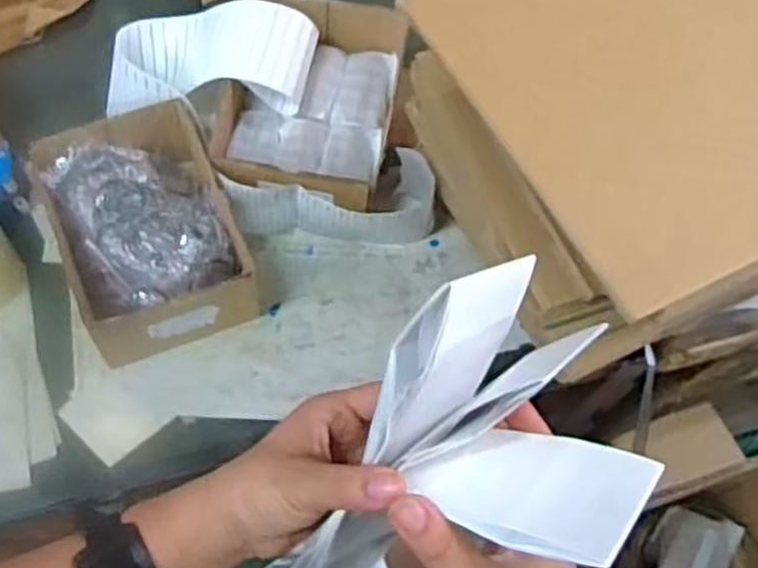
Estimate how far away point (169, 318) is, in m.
0.684
